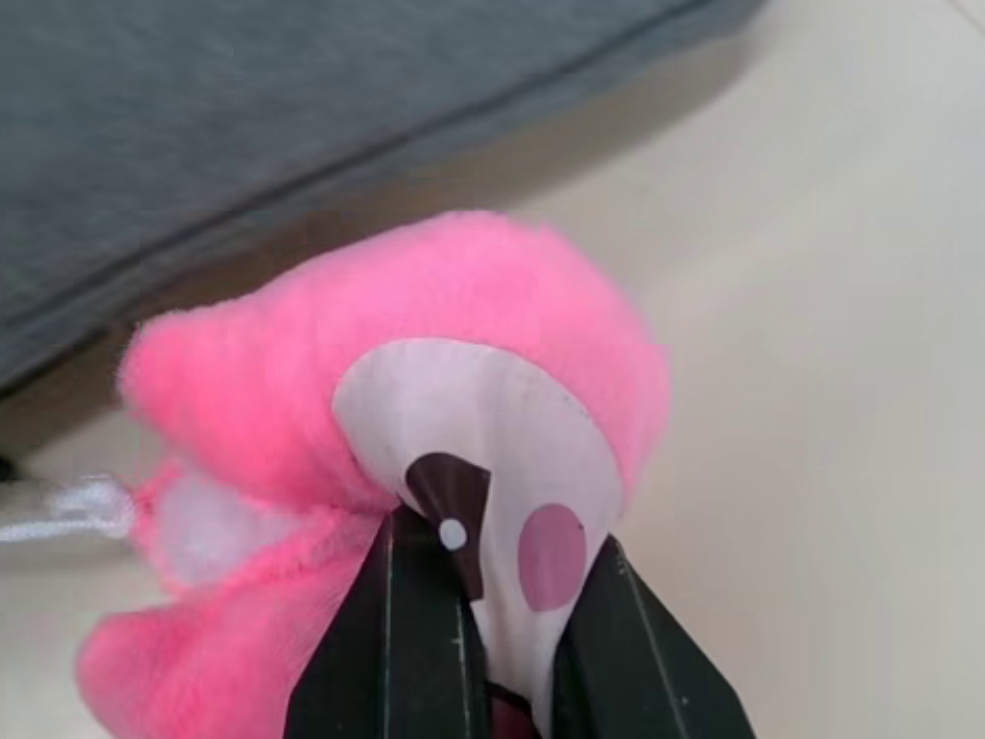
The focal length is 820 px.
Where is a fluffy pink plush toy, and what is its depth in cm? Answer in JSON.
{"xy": [445, 366], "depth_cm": 8.1}
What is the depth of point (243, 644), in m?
0.091
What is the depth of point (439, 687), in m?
0.062
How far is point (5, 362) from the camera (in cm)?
11.5
